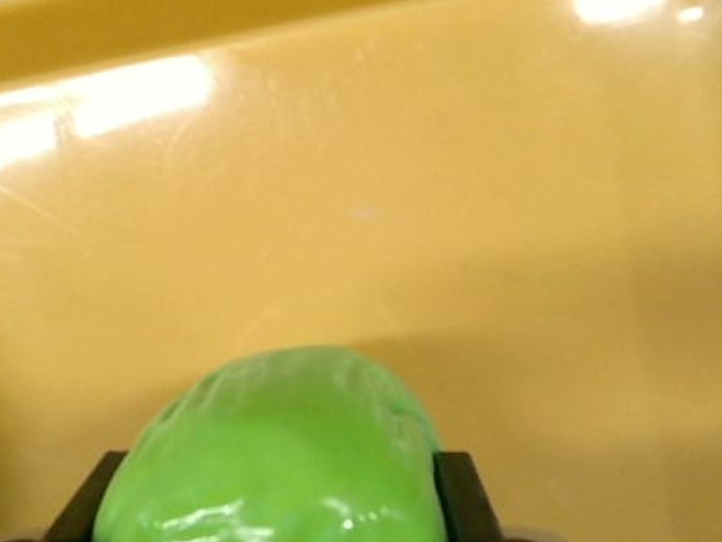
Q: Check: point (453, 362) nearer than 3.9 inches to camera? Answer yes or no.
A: no
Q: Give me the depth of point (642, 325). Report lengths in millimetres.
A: 194 millimetres
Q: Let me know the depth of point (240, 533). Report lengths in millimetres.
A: 114 millimetres
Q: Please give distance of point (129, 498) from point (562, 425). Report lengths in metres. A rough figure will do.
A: 0.12 metres
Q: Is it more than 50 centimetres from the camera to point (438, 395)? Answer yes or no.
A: no
